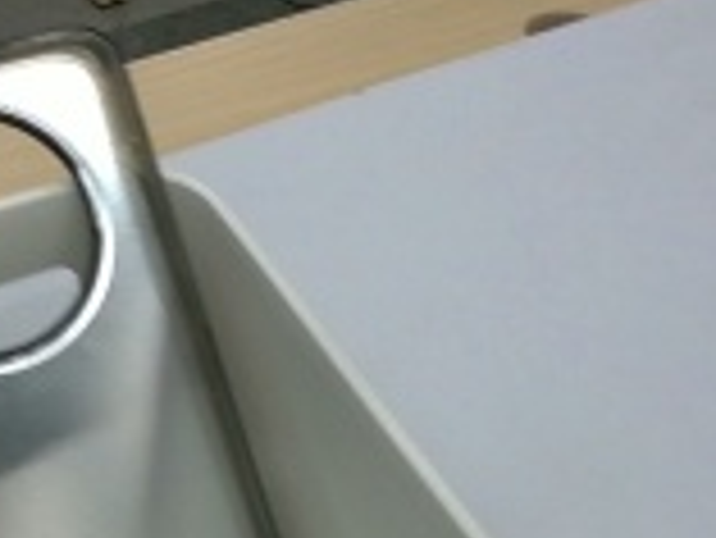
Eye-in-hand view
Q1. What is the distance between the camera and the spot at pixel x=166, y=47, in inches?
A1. 65.6

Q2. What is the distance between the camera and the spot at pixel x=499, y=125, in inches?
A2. 16.7

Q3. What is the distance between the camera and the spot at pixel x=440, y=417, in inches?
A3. 12.0

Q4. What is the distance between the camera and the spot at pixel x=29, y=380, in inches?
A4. 8.0

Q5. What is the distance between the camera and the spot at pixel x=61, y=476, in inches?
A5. 8.0

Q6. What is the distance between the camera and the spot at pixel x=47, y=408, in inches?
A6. 8.0

